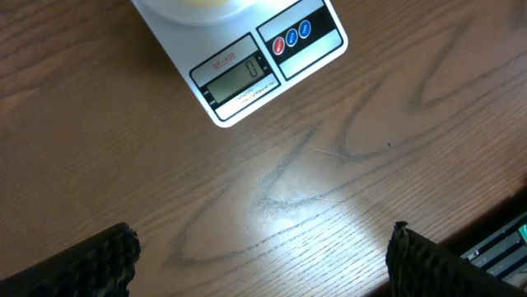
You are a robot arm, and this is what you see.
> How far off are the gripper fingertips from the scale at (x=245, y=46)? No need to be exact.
It measures 0.19 meters.
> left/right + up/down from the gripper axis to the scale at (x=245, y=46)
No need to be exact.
The gripper should go 0.02 meters left and 0.05 meters up.
